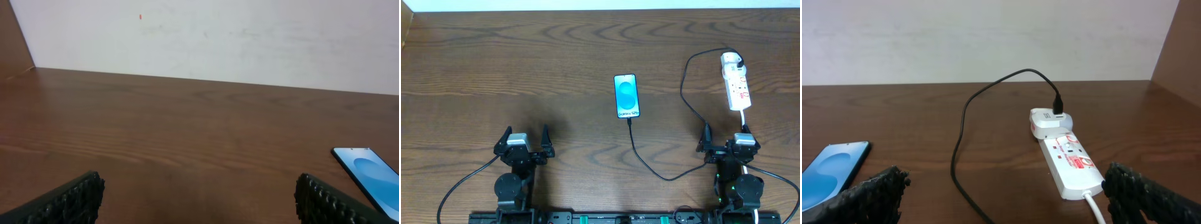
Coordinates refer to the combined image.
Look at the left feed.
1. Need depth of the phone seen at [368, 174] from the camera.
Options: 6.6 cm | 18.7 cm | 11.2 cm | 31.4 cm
31.4 cm
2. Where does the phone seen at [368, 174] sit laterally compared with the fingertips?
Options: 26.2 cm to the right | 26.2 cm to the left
26.2 cm to the right
